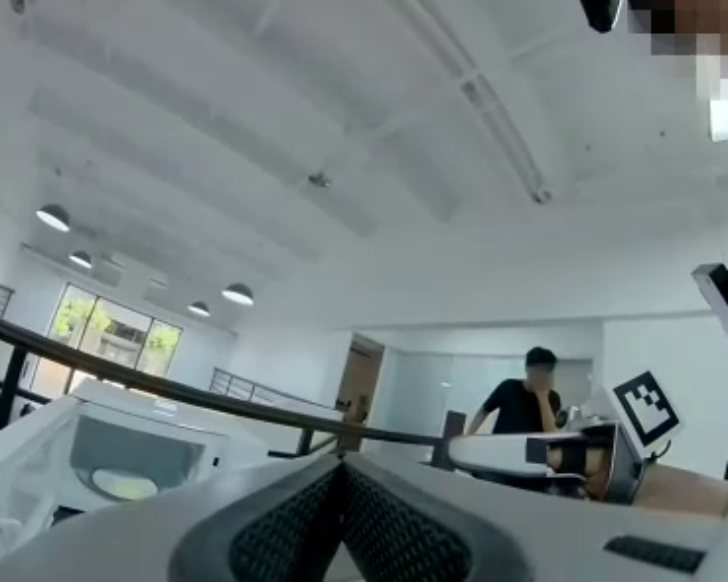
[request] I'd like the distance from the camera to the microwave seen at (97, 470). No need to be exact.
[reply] About 51 cm
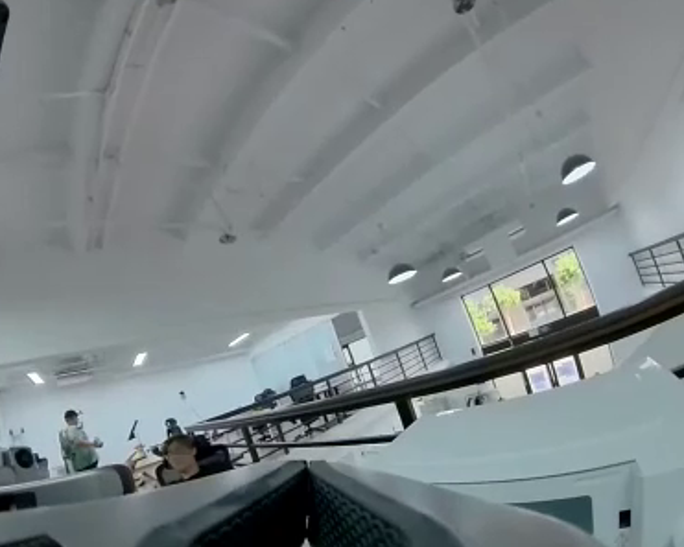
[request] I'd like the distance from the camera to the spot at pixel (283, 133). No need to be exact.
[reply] About 329 cm
